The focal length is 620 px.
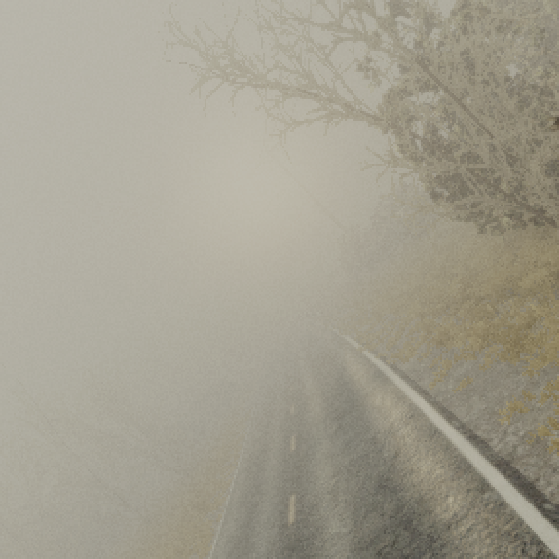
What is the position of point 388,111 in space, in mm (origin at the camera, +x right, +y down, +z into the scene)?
(2351, -3514, 14924)

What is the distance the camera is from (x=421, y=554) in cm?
729

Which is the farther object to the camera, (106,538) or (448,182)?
(106,538)

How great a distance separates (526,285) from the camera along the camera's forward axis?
1183 centimetres

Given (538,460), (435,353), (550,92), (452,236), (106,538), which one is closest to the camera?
(538,460)

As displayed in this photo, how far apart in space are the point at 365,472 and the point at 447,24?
8.24 meters

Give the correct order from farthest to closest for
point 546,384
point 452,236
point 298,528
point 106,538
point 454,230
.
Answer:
point 106,538
point 454,230
point 452,236
point 298,528
point 546,384

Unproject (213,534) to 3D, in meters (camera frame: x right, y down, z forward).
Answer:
(-2.16, 8.35, 19.08)

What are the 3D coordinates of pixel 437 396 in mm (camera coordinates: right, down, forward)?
(3106, 2391, 12363)

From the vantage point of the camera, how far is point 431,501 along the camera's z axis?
831 cm

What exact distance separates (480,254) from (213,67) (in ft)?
29.4

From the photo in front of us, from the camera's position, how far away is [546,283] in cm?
1181

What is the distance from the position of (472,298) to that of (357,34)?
726cm

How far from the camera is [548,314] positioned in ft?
35.8

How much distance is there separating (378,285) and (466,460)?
2345cm

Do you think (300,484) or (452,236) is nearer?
(300,484)

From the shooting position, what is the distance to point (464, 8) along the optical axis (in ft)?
45.3

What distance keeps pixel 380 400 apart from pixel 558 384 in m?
6.80

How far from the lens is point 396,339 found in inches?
791

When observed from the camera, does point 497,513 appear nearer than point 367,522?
Yes

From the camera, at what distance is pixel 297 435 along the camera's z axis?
64.5ft

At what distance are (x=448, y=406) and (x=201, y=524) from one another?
14213 millimetres
